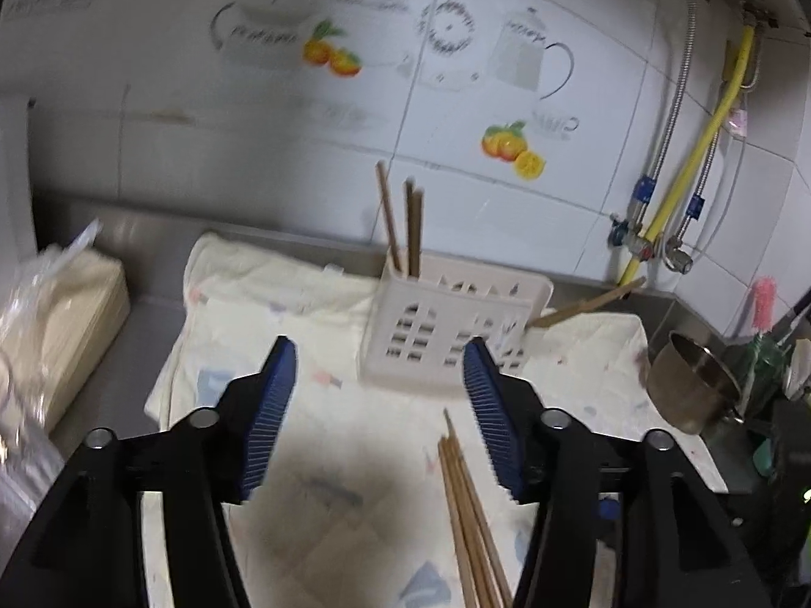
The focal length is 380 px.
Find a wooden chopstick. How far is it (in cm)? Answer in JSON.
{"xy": [381, 167], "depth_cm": 37.3}
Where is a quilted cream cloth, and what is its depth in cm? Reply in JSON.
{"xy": [343, 545], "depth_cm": 22.4}
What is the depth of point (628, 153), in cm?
46.8
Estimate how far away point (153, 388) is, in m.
0.314
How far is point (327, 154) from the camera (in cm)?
41.6
